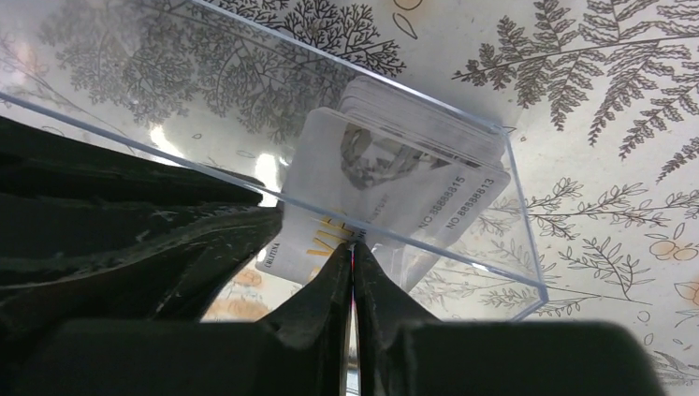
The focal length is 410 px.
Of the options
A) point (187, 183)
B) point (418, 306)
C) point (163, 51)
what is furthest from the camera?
point (163, 51)

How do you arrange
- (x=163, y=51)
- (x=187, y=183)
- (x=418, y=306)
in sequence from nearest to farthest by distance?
1. (x=418, y=306)
2. (x=187, y=183)
3. (x=163, y=51)

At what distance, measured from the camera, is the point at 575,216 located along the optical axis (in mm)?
157

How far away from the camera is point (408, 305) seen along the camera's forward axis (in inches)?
3.57

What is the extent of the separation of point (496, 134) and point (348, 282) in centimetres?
6.9

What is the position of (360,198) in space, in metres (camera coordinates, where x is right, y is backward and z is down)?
(0.004, -0.132, 0.000)

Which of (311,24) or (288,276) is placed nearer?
(311,24)

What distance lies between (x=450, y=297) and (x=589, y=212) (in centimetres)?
8.3

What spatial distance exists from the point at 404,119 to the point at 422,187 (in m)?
0.02

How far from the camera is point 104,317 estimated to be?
8.9 centimetres

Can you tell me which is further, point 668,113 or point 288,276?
point 288,276

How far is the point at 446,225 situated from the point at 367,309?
56 mm

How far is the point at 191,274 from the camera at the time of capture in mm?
109

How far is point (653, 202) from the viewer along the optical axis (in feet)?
0.48

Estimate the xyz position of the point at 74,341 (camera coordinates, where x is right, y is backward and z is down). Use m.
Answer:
(-0.023, -0.034, 0.012)

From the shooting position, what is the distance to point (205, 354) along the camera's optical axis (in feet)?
0.11

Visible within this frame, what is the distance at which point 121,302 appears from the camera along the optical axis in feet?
0.29

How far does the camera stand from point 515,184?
15.0 centimetres

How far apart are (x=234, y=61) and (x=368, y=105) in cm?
4.8

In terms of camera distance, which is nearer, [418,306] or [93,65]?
[418,306]

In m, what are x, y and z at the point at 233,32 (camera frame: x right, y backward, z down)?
(-0.036, -0.125, -0.051)

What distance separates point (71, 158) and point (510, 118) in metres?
0.12

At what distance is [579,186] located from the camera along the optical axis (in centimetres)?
14.6
